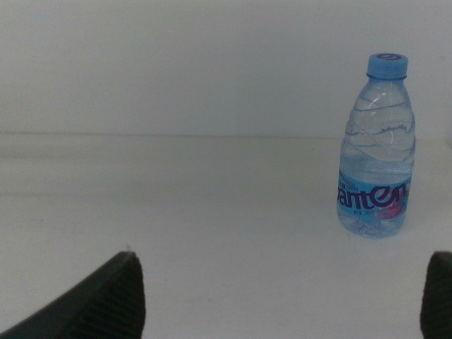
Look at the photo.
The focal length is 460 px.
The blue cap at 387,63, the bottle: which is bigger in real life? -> bottle
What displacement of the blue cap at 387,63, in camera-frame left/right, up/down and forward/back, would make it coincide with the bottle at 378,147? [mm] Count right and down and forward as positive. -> -1, 67, 25
